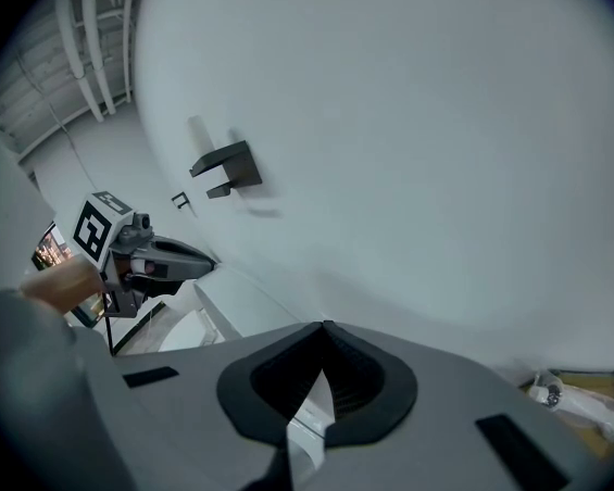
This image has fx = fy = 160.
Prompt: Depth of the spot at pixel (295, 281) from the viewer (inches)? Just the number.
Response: 23.3

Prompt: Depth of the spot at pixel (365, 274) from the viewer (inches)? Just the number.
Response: 12.3

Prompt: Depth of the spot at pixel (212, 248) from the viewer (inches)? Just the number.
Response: 63.5

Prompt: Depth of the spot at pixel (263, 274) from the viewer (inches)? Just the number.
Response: 32.1

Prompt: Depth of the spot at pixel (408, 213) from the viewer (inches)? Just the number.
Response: 7.3

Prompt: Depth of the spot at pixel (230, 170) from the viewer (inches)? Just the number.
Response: 15.9

